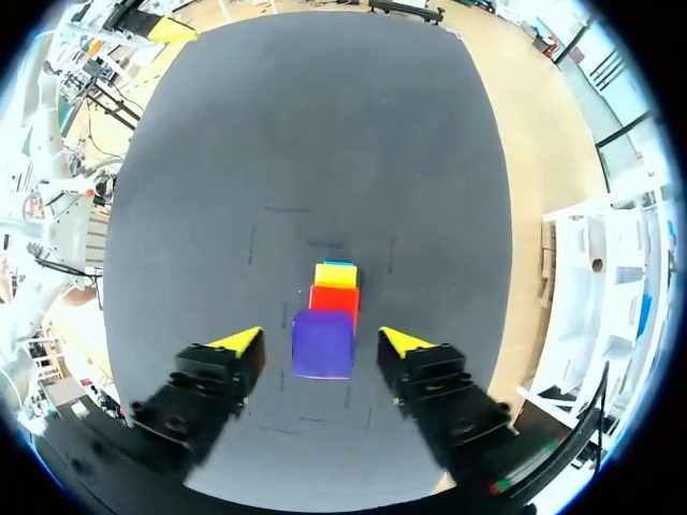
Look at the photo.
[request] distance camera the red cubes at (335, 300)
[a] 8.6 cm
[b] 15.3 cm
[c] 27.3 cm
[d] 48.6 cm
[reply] [b]
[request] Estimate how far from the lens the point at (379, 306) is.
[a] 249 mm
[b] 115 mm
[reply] [a]
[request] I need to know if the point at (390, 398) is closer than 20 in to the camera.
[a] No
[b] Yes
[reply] [b]
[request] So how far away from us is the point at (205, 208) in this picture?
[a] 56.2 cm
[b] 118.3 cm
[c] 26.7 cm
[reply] [c]
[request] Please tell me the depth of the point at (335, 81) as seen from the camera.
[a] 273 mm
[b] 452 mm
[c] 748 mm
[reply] [a]
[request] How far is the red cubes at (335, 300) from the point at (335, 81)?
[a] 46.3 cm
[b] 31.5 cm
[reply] [b]
